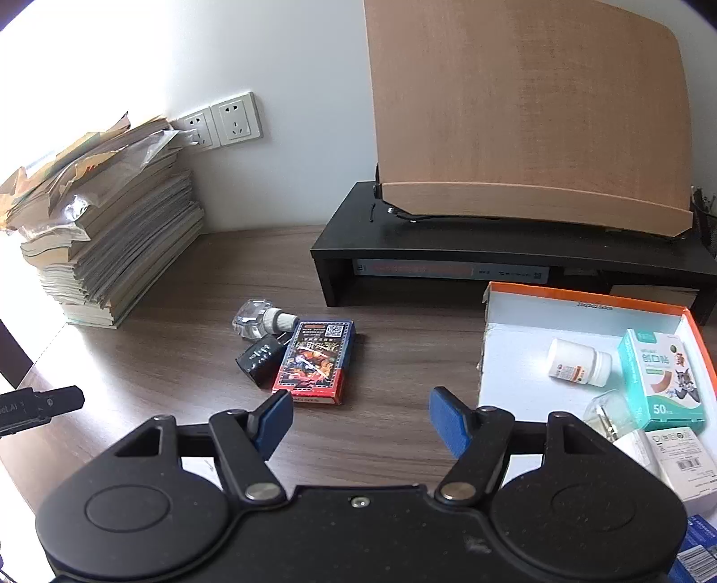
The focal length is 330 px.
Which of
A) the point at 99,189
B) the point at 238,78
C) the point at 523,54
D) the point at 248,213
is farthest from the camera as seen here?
the point at 248,213

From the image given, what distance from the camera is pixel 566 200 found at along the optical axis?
27.7 cm

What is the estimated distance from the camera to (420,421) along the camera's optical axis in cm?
25.2

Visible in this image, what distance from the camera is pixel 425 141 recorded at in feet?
1.001

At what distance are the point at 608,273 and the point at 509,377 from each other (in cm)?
17.6

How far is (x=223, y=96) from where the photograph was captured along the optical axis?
42.9 cm

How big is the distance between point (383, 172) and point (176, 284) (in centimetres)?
36.6

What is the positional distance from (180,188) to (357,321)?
43.2cm

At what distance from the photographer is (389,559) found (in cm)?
4.1

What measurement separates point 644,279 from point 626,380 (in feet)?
0.419

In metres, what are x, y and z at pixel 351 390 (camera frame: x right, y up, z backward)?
(-0.008, -0.066, -0.285)

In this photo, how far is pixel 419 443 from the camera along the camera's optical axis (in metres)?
0.238

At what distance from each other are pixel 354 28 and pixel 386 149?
21.5 centimetres

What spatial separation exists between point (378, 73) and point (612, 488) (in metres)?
0.371

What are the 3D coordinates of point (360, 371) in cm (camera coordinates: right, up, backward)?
(0.1, -5.1, -30.0)

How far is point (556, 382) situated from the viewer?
0.247 meters

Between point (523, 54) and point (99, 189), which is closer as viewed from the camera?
point (523, 54)

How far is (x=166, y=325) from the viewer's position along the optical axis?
0.401 metres

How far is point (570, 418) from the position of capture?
80 millimetres

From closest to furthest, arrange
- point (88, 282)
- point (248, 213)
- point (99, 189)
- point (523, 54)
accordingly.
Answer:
point (523, 54) → point (99, 189) → point (88, 282) → point (248, 213)

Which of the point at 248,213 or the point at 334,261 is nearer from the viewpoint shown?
the point at 334,261

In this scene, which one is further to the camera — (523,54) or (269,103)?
(269,103)

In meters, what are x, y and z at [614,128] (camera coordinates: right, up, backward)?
(0.266, 0.193, -0.232)
